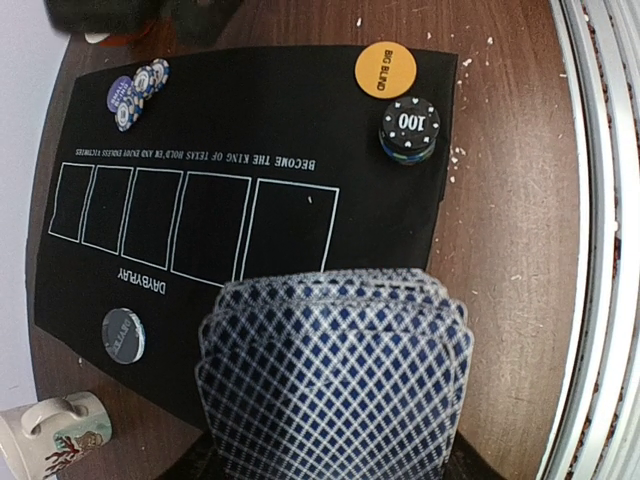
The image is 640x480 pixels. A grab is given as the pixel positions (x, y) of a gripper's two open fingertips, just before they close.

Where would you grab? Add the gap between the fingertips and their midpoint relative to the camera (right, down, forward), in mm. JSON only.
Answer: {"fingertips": [[368, 140], [452, 137]], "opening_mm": 62, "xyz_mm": [59, -82, 233]}

